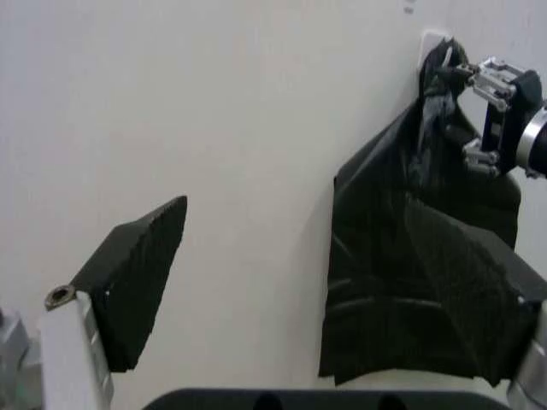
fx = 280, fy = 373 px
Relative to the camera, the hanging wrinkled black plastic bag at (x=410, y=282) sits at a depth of 481 millimetres.
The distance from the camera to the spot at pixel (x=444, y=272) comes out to 99 millimetres.
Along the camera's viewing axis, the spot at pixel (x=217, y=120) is 433 millimetres out.
